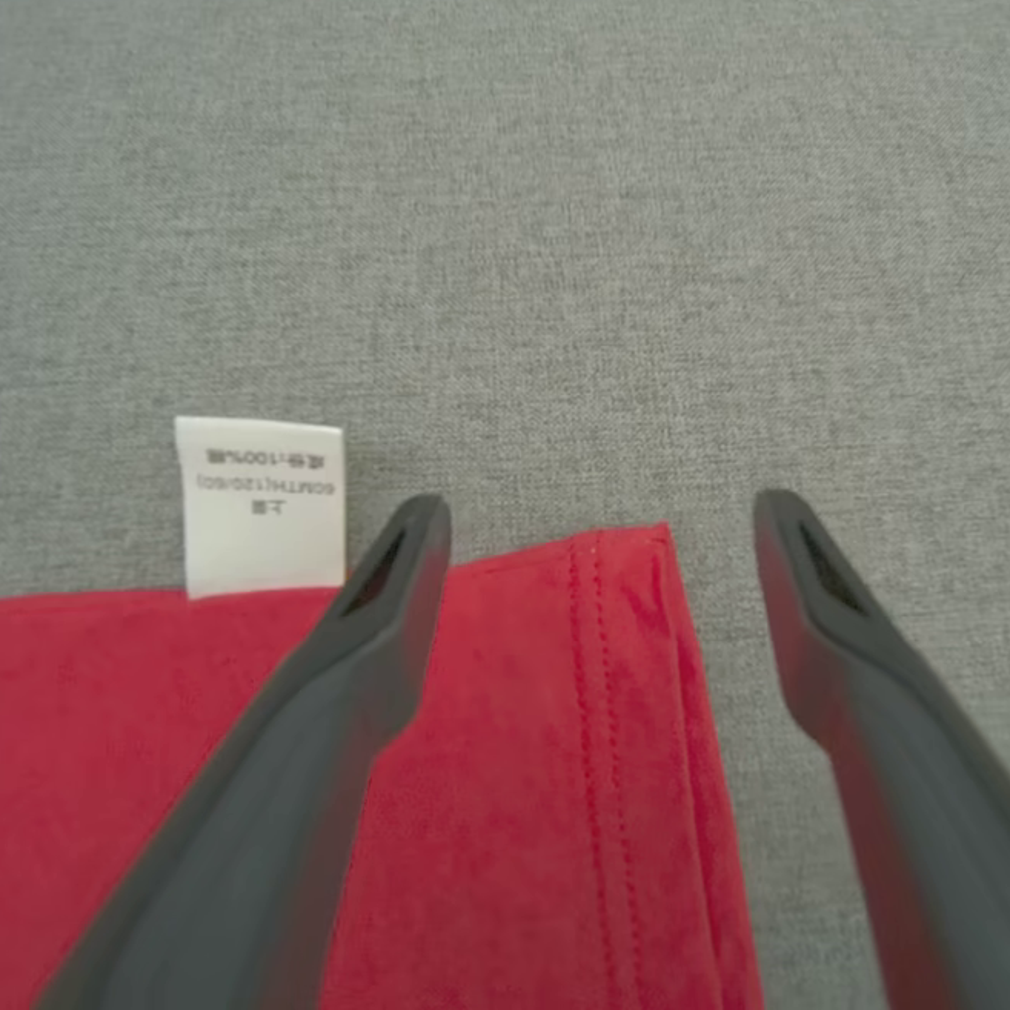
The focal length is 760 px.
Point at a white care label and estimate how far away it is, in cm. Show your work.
Location: (259, 466)
Endpoints: (258, 420), (270, 589)
Size in the image = √((270 - 258)² + (589 - 420)²) = 169 px
True size ≈ 3.0 cm
Depth = focal length × true size / size in the image = 760 × 3.0 / 169 = 13.5 cm
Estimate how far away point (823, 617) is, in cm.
8.3
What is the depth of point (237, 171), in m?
0.17
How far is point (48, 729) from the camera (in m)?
0.12
